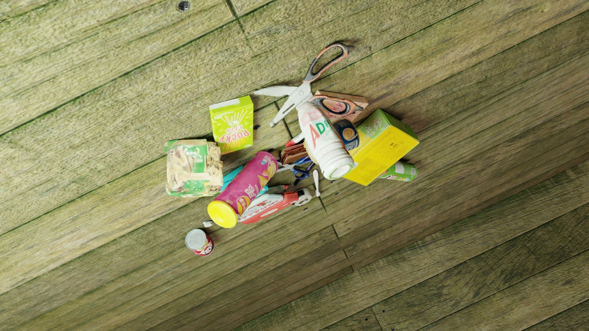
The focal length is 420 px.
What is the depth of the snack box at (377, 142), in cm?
117.3
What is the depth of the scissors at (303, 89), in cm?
83.1
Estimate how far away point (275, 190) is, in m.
1.227
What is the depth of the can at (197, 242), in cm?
130.0
